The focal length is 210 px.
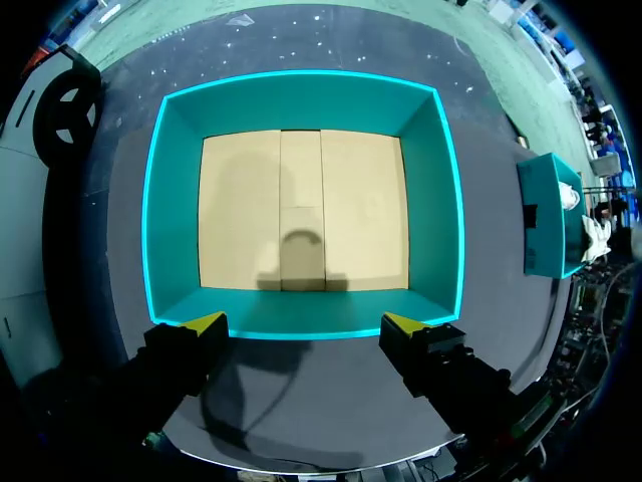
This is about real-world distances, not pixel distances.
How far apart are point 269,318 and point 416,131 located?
332 millimetres

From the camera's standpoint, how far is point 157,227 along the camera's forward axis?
0.697 ft

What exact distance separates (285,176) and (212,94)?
0.17 m

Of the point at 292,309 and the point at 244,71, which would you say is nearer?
the point at 292,309

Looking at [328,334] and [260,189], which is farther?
[260,189]

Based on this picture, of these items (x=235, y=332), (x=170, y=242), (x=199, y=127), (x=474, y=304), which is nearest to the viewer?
(x=235, y=332)

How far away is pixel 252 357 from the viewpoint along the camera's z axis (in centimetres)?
33.1

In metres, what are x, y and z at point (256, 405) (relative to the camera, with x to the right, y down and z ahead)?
(-0.120, 0.343, 0.333)

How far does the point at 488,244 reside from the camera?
0.34m

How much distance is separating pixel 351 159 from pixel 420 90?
0.16 m

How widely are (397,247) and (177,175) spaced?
360 mm

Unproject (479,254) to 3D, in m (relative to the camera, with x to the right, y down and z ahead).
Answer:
(0.346, 0.029, 0.343)

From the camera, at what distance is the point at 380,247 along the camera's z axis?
0.33m

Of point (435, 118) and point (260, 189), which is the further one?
point (260, 189)

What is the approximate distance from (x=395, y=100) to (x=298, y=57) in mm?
251

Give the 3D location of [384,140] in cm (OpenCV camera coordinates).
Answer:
(12.4, -17.6, 32.9)

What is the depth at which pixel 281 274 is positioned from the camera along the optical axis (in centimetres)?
32.6

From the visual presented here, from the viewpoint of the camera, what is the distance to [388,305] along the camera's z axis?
258 millimetres

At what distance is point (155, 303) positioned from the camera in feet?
0.65

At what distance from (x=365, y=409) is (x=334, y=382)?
0.391 ft

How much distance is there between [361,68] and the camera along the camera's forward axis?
32.4cm

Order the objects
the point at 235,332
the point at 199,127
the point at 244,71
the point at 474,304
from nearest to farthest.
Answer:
the point at 235,332 < the point at 199,127 < the point at 244,71 < the point at 474,304

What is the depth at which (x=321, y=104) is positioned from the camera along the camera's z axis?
0.840 feet
